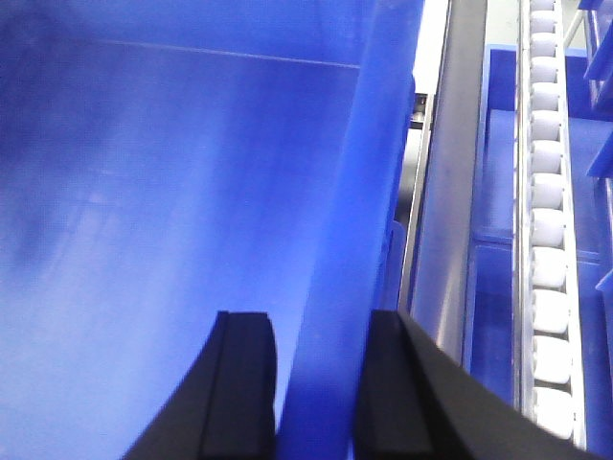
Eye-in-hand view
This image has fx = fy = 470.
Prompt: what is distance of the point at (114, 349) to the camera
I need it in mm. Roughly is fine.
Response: 276

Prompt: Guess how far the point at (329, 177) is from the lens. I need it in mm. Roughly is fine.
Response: 318

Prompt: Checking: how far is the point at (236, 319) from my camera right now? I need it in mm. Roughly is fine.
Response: 106

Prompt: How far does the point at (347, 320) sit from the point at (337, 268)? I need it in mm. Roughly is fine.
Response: 18

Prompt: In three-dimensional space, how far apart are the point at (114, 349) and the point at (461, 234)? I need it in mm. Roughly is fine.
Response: 236

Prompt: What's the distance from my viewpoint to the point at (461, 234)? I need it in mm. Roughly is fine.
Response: 332

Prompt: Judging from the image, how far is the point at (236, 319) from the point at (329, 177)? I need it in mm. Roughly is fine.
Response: 220

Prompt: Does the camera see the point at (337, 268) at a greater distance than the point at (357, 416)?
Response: yes

